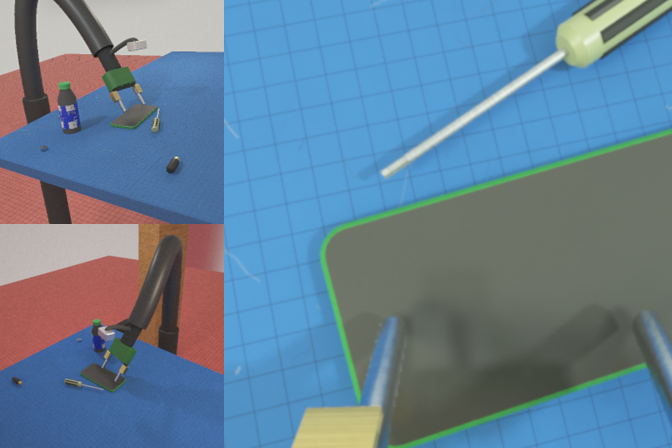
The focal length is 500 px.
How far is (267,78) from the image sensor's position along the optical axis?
189mm

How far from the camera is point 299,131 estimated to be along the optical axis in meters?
0.186

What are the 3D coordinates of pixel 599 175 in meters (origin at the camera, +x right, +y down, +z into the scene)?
(0.054, -0.017, 0.174)

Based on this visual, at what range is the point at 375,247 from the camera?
172 mm

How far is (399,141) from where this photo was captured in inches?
7.29

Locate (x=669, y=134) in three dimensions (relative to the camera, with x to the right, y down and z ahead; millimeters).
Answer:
(81, -33, 175)

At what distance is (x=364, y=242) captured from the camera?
172 millimetres

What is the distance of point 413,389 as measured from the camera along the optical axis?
0.166 meters

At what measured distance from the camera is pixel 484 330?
16.8 centimetres

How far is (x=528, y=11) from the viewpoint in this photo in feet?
0.627

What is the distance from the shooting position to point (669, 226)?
17.1 centimetres

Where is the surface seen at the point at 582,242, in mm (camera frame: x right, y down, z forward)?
(47, 6, 171)
